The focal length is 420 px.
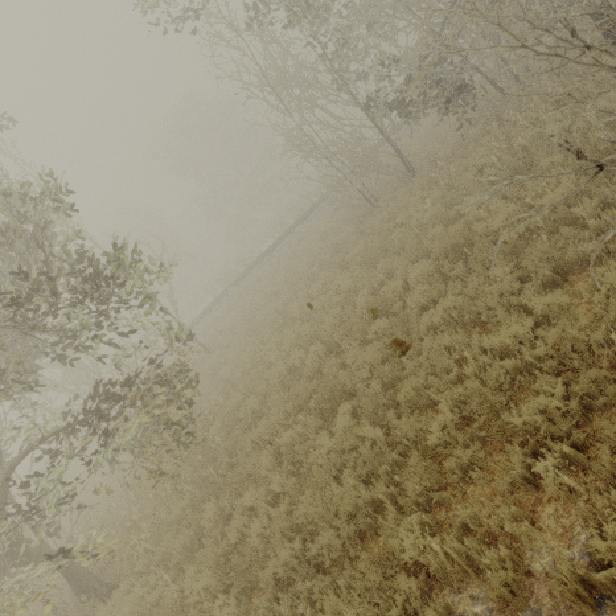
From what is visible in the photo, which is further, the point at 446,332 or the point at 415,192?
the point at 415,192

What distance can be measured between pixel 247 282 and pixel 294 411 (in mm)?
18529

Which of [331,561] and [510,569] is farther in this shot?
[331,561]

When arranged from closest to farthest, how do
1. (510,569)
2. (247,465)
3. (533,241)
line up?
1. (510,569)
2. (533,241)
3. (247,465)

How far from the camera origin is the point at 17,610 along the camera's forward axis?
5.16m

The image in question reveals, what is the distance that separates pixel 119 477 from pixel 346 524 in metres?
13.3

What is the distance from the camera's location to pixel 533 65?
1460cm

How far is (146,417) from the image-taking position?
25.9 feet

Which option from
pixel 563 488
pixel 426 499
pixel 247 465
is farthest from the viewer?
pixel 247 465

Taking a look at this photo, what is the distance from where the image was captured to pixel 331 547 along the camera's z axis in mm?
5616

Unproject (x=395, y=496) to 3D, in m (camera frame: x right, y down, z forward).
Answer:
(1.14, 2.50, 6.04)

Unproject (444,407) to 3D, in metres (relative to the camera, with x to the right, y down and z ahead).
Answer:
(1.78, 1.30, 5.97)

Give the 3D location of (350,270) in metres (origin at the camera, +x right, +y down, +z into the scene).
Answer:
(1.34, -1.27, 13.96)

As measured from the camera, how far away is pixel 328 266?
1644 cm

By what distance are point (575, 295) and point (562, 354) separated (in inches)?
56.6

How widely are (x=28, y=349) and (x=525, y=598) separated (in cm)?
1128

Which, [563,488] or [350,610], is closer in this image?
[563,488]
